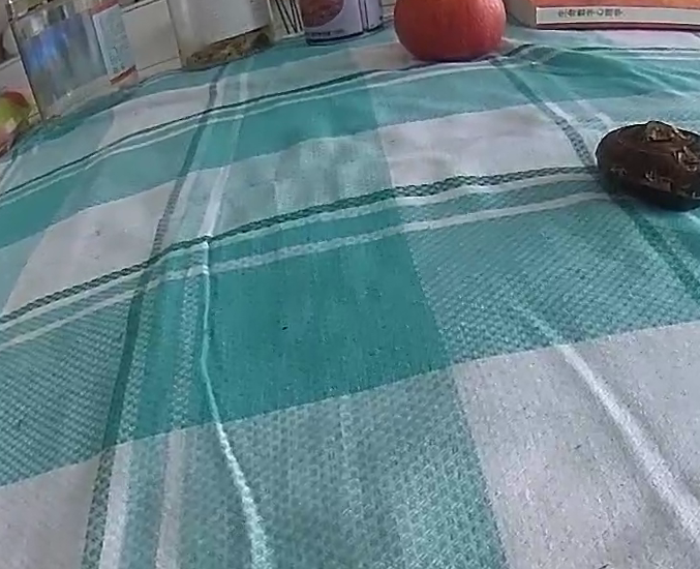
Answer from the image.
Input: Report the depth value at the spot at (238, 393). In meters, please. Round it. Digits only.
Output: 0.17
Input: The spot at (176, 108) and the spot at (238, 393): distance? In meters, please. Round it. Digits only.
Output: 0.31
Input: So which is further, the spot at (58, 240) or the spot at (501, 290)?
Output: spot at (58, 240)
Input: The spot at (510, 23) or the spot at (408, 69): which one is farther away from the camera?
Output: spot at (510, 23)
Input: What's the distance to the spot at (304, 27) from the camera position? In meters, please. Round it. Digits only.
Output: 0.50
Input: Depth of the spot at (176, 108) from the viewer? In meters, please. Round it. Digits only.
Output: 0.42
